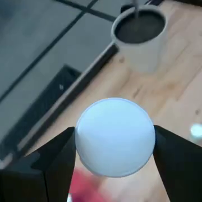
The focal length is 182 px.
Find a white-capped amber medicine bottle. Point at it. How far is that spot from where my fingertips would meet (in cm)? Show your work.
Where the fingertips would meet: at (112, 134), depth ≈ 11.0 cm
White-capped amber medicine bottle: at (115, 137), depth ≈ 10.1 cm
Forward = object depth - fingertip depth = 10.1 - 11.0 = -0.9 cm
Right of the fingertips ≈ 0.1 cm
Down from the fingertips ≈ 0.0 cm
Total distance = √(forward² + right² + down²) = √((-0.9)² + 0.1² + 0.0²) = 0.9 cm
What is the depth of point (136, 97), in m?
0.503
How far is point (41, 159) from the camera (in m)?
0.066
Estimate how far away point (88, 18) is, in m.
1.934
